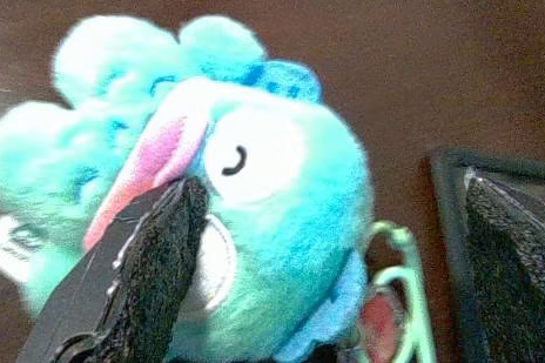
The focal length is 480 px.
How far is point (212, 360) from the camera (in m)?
0.107
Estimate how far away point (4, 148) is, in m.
0.101
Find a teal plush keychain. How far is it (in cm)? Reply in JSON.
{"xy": [166, 109], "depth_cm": 11.1}
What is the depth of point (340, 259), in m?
0.111
